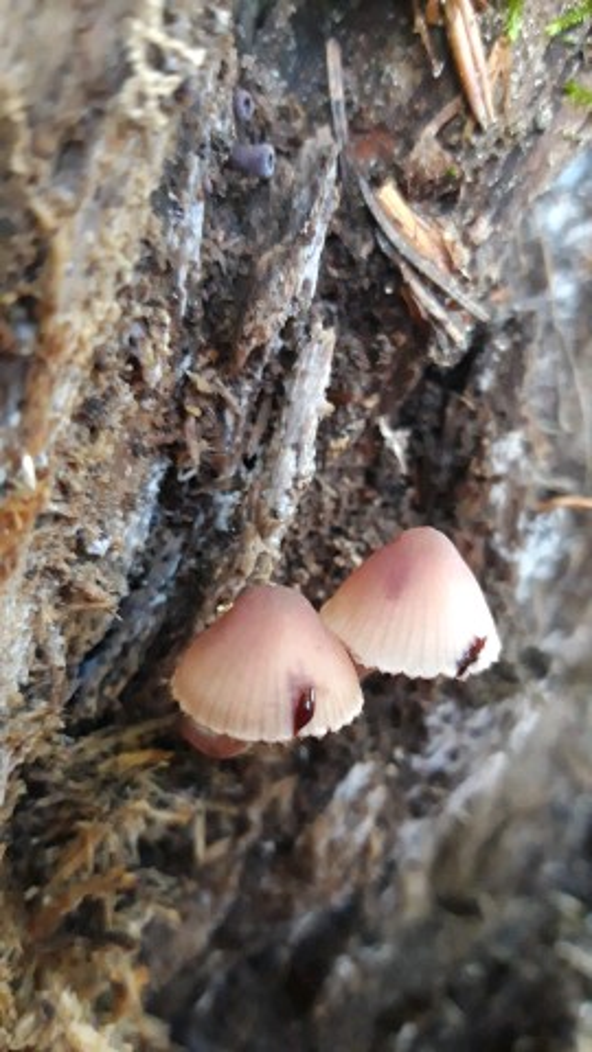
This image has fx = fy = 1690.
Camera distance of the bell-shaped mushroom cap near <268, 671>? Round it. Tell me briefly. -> The range from the camera to the bell-shaped mushroom cap near <268, 671> is 16 cm.
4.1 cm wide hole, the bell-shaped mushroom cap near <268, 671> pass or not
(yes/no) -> yes
